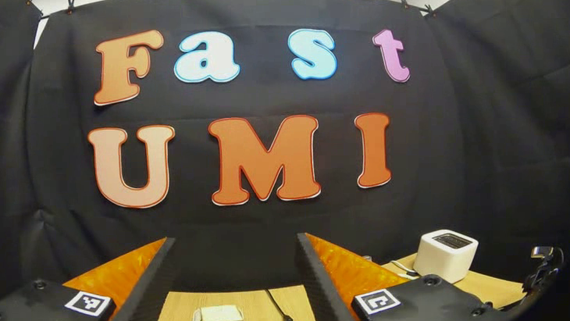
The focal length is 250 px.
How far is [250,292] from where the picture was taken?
29.38 inches

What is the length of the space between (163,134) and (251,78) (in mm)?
367

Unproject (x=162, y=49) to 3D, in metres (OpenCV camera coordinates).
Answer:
(-0.427, -0.446, 0.726)

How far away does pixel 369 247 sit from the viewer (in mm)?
886

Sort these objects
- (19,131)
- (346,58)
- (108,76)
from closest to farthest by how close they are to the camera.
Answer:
(19,131) < (108,76) < (346,58)

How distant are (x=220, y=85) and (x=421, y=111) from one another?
0.841 meters

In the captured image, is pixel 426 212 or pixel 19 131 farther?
pixel 426 212

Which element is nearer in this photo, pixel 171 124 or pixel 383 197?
pixel 171 124

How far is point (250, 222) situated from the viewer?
786 mm

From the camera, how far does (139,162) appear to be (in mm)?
706

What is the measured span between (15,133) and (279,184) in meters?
0.908

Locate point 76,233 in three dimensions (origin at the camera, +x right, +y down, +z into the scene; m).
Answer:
(-0.691, 0.329, 0.611)

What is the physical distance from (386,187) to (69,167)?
45.41 inches

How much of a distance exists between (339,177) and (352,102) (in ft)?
1.008

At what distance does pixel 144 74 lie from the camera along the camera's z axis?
710 mm

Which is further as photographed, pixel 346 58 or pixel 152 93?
pixel 346 58

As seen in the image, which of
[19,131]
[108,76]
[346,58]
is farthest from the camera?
[346,58]

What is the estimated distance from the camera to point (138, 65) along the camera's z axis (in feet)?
2.311

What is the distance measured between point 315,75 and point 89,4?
1.080 metres

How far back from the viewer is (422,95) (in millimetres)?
968

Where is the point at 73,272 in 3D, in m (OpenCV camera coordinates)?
(-0.687, 0.497, 0.555)

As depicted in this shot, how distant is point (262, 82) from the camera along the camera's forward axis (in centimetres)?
80.6

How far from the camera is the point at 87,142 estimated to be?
25.95 inches
